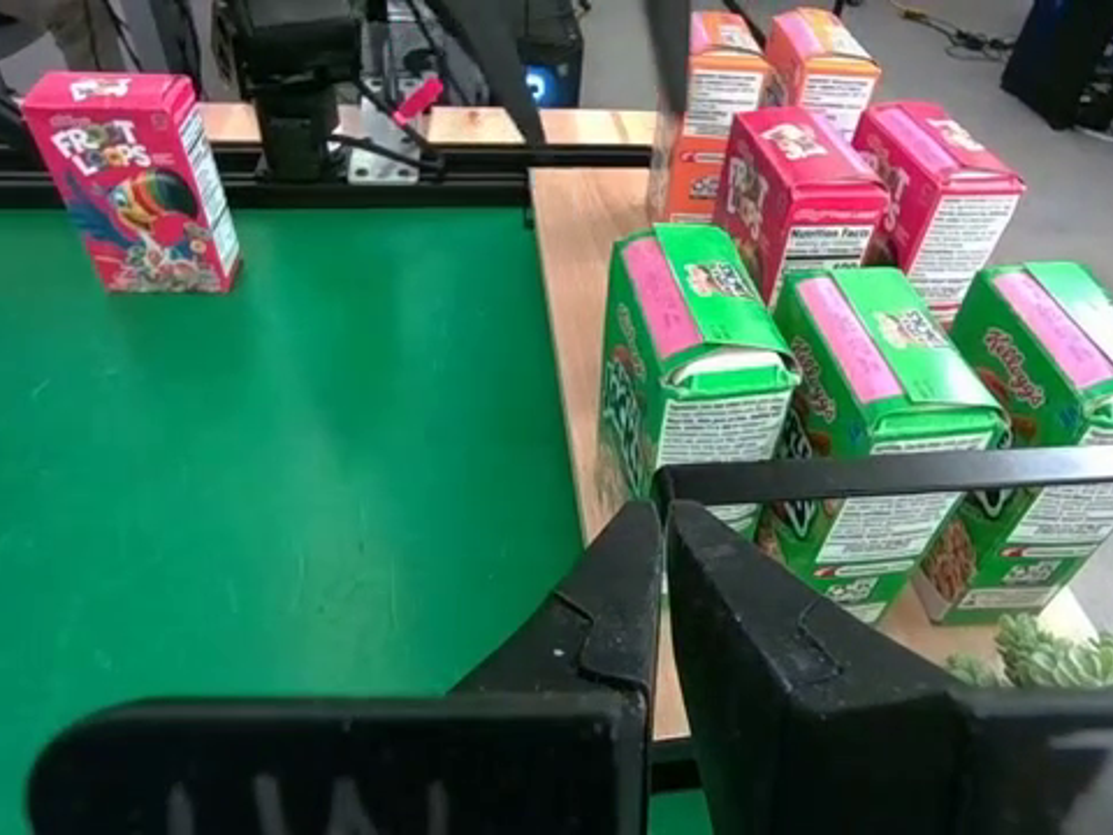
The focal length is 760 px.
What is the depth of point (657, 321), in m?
0.215
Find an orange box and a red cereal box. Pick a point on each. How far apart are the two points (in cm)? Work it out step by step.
Orange box: at (824, 80), depth ≈ 38.7 cm
Red cereal box: at (112, 119), depth ≈ 39.0 cm
Difference in the image plane ≈ 37.1 cm
Depth difference = 39.0 - 38.7 = 0.3 cm
Straight-line distance = √(difference in the image plane² + depth difference²) = √(37.1² + 0.3²) = 37.1 cm
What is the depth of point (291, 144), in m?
0.523
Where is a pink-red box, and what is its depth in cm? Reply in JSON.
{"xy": [958, 189], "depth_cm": 29.9}
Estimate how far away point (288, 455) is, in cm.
38.3
